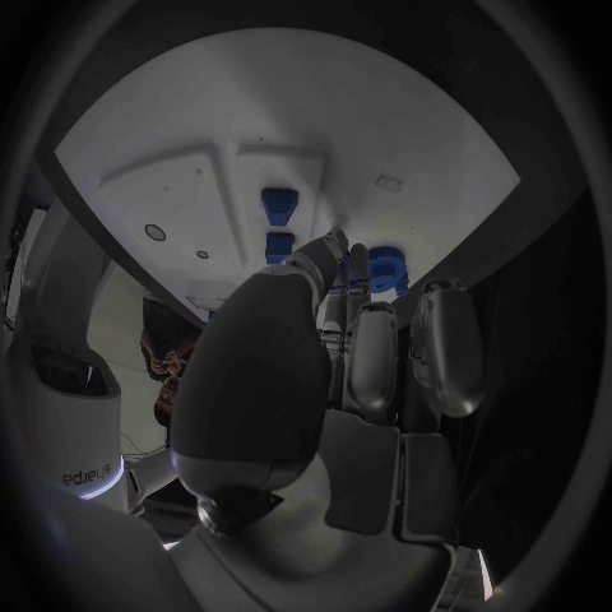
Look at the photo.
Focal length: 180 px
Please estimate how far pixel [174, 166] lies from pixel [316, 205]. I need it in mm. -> Somewhere around 103 mm.
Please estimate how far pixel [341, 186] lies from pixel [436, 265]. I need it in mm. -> Somewhere around 153 mm.
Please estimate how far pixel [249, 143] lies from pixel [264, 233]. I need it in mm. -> Somewhere around 61 mm.
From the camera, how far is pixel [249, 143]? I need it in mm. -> The depth is 81 mm.
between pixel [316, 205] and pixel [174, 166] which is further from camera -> Pixel [316, 205].
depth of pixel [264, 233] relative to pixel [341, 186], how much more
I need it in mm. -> Roughly 27 mm farther from the camera.
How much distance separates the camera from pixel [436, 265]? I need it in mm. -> It's roughly 177 mm from the lens.
